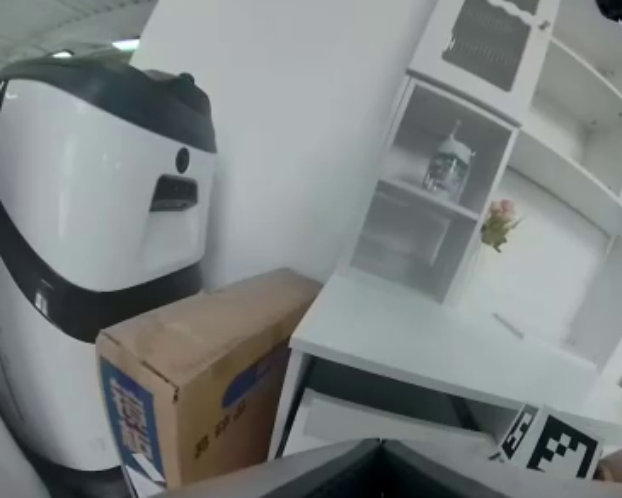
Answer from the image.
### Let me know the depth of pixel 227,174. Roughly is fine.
92 cm

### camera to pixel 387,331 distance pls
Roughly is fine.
36 cm

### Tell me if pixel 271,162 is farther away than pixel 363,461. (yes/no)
yes

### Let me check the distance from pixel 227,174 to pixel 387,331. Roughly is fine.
79 cm

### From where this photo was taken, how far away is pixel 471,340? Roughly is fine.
41 cm

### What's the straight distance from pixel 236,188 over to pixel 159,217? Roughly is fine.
40 cm

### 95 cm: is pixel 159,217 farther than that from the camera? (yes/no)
no

